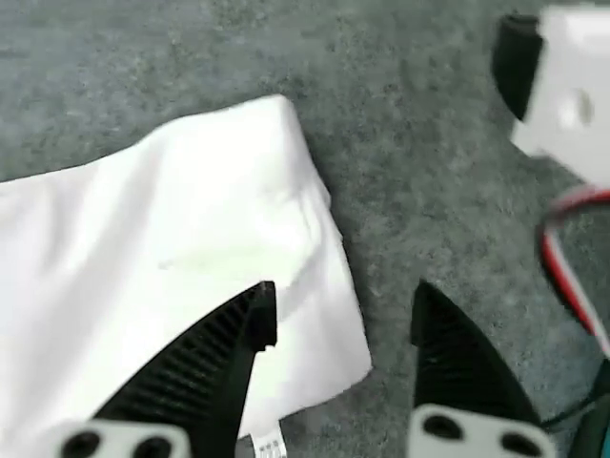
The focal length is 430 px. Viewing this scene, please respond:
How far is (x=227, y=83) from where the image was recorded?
0.631 feet

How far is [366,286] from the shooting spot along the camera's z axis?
209 mm

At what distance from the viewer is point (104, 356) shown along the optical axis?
0.198 metres

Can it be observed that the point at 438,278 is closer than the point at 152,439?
No

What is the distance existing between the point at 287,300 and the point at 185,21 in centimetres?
13.2

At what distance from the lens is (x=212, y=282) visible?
20.0 cm

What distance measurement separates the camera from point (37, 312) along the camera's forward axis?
19.4cm

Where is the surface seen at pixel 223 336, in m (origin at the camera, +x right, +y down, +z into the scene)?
(-0.017, 0.027, 0.104)

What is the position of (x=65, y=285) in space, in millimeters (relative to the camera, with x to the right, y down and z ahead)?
(-102, 28, 194)

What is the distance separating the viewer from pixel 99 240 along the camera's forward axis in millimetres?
194

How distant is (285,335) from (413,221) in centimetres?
8.2

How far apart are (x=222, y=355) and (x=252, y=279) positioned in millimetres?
104

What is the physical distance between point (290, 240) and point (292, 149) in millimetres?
42

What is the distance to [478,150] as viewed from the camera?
20.8 centimetres

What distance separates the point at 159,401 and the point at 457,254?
0.167 m

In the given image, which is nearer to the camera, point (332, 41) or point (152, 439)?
point (152, 439)

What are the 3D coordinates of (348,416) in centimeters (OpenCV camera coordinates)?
(2.7, 9.6, 21.6)

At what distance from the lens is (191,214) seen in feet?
0.645

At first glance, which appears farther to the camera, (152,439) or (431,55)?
(431,55)

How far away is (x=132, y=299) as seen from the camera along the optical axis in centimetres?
19.7

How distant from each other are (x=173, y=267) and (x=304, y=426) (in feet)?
0.331
